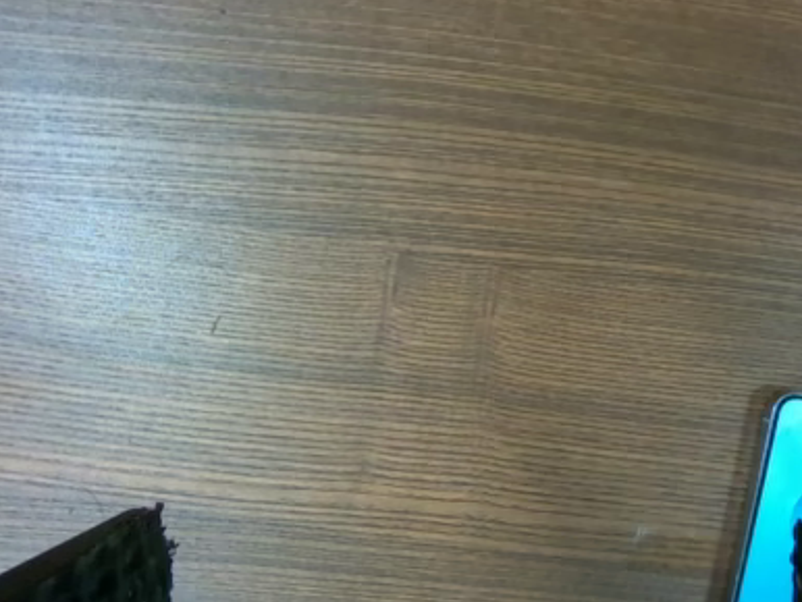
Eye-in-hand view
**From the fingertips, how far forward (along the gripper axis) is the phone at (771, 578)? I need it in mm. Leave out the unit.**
109

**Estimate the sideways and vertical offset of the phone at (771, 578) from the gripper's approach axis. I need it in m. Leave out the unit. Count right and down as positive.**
+0.103, +0.125

